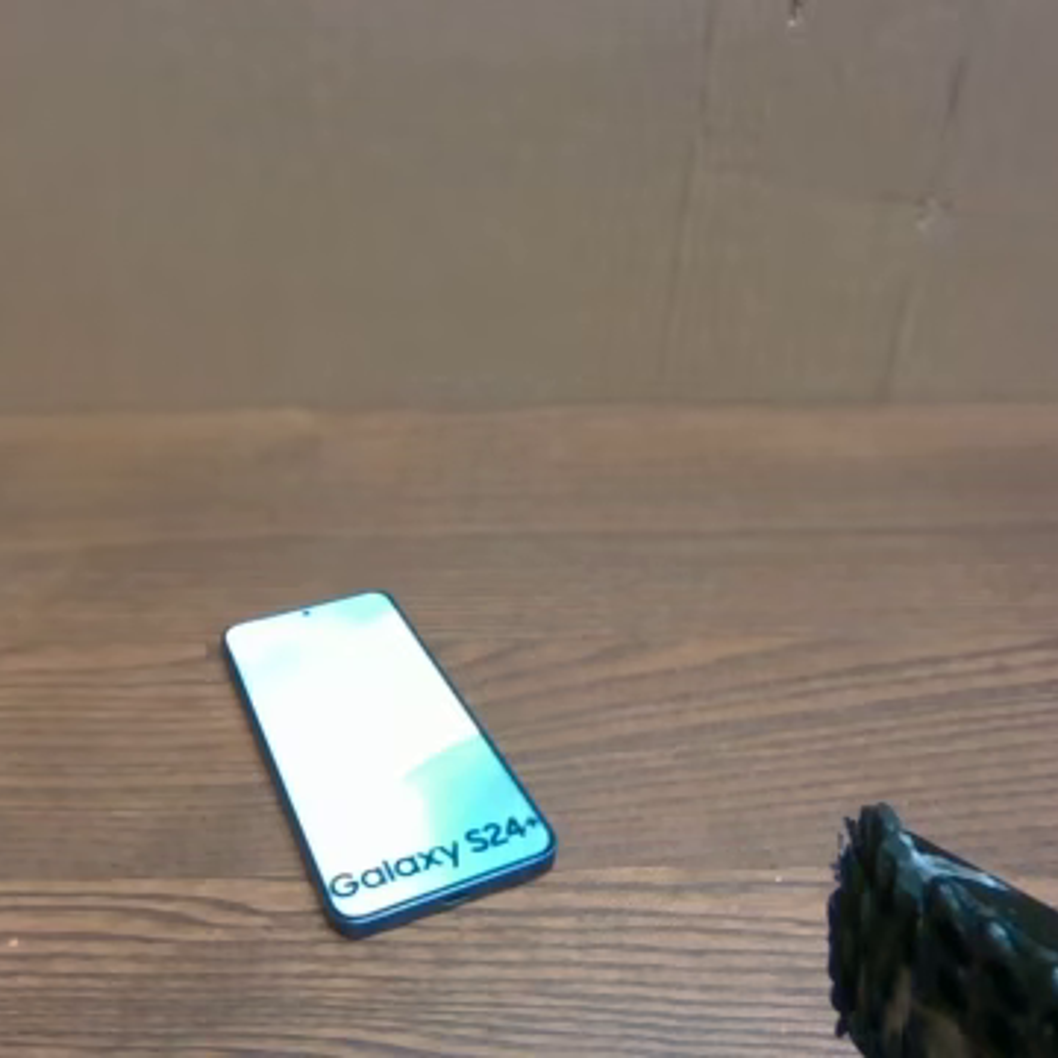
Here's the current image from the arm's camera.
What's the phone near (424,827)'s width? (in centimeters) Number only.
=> 7.4
